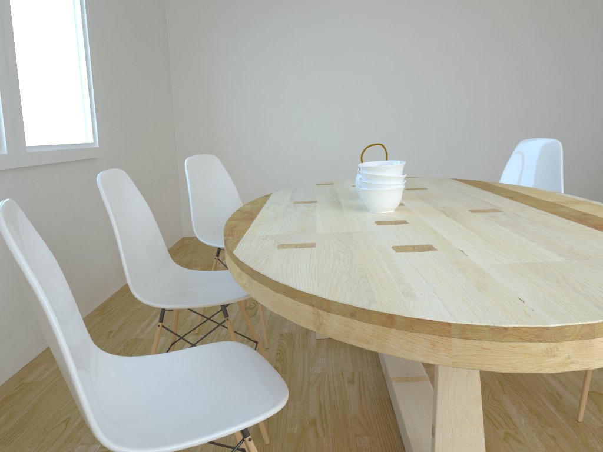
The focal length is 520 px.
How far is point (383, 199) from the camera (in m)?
1.641
